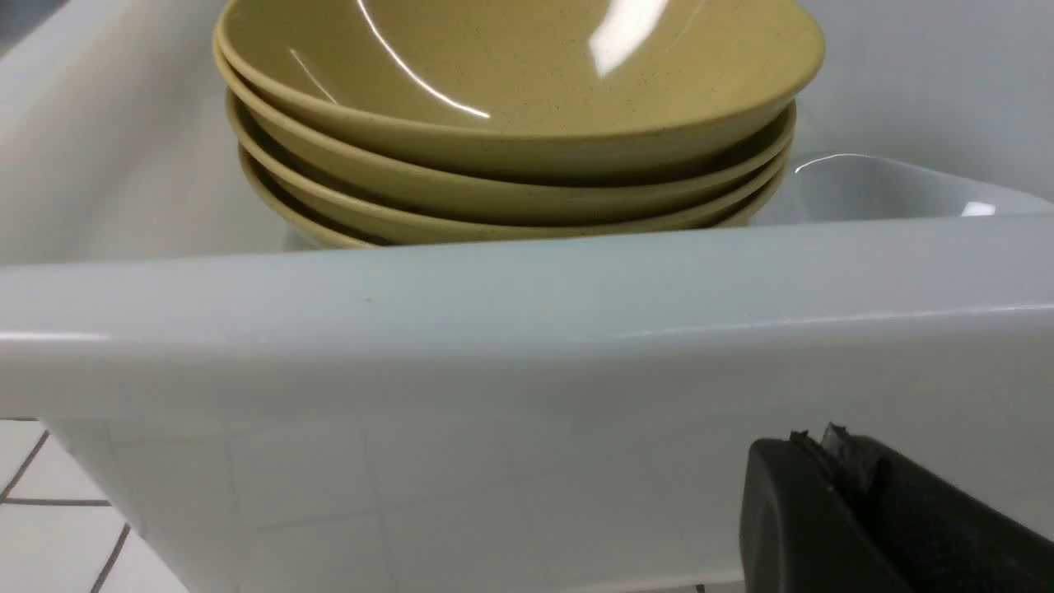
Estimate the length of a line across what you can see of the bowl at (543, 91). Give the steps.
Physical size ≈ 16.2 cm
Opposite edges: (260, 92), (796, 92)
Size in pixels = 796 - 260 = 536 px
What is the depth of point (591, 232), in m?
0.218
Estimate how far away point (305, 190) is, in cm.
23.6
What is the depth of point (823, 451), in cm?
10.9
